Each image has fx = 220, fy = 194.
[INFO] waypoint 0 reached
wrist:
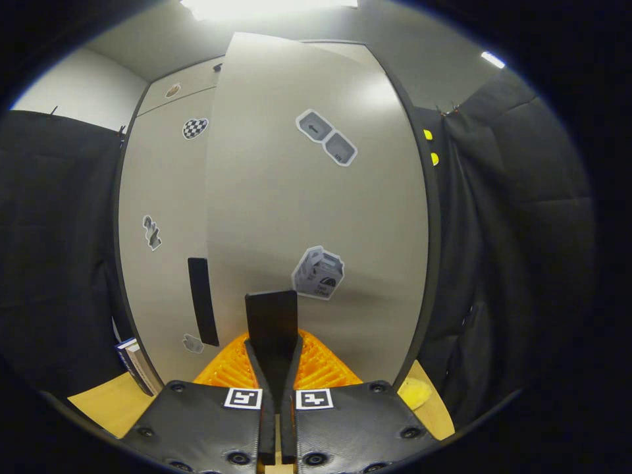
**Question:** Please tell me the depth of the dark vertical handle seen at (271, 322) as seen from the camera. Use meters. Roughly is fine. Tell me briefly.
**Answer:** Approximately 0.12m.

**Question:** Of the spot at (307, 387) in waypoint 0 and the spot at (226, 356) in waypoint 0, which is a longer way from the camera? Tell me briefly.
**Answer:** Probably the spot at (226, 356) in waypoint 0.

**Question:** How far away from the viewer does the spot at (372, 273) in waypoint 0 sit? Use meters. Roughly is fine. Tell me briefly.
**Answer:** 0.15m or so.

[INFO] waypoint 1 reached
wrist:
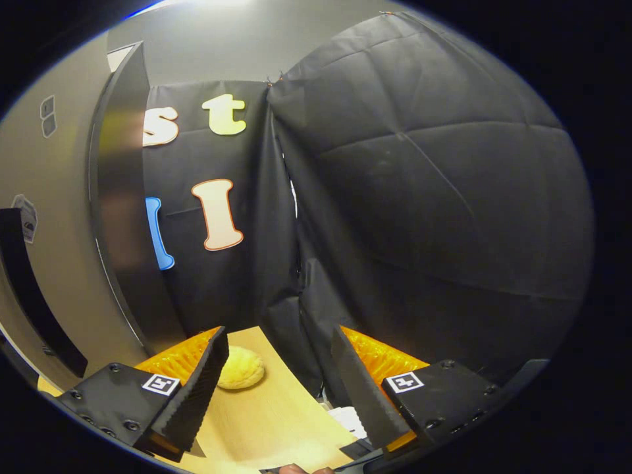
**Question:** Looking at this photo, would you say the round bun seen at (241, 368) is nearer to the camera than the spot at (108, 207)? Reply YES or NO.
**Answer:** NO

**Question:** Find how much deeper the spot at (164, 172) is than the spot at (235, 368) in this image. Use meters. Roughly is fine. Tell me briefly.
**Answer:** By about 0.16m.

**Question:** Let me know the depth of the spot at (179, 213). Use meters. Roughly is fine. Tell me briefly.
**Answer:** About 0.66m from the camera.

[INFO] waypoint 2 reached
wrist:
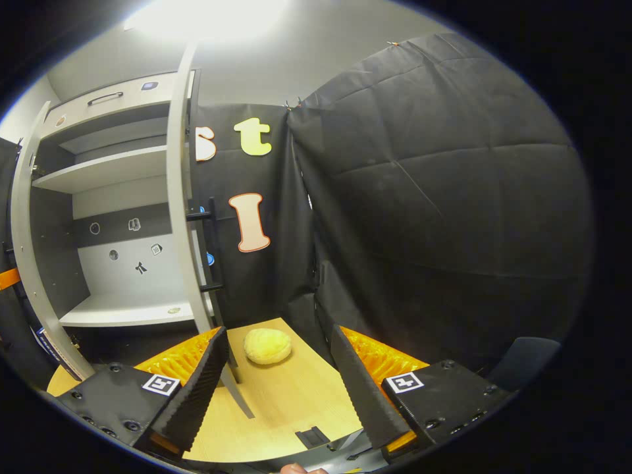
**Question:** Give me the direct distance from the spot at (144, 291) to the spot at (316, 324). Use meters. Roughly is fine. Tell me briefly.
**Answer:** Roughly 0.92m in a straight line.

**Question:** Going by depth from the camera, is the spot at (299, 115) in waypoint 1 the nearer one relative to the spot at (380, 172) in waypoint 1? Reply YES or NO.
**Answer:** NO

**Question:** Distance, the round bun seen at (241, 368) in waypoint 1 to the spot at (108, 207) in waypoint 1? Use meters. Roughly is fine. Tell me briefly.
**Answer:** Estimated: 0.56m.

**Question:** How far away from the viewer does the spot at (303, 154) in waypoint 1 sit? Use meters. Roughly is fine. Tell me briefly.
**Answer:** 0.78m or so.

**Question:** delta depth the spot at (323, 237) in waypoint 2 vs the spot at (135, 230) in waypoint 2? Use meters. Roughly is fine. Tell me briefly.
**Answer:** That's about 0.62m.

